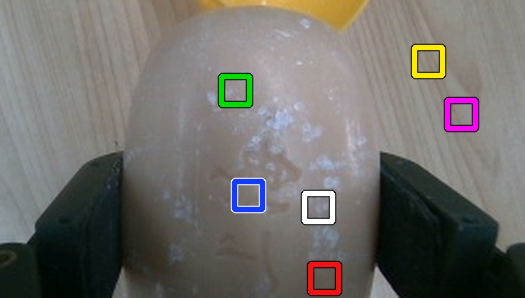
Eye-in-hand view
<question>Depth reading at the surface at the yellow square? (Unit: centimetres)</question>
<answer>19.5 cm.</answer>
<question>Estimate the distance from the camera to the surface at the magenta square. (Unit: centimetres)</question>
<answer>19.7 cm.</answer>
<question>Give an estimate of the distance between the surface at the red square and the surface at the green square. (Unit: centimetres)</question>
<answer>4.0 cm.</answer>
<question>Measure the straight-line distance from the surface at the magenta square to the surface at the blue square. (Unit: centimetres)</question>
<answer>15.8 cm.</answer>
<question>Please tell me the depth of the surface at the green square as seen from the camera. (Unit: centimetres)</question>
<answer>7.5 cm.</answer>
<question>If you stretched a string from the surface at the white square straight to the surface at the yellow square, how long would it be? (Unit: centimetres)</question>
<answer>14.5 cm.</answer>
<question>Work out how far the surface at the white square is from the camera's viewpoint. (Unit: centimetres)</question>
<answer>7.6 cm.</answer>
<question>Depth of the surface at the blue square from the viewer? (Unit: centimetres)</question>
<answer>7.3 cm.</answer>
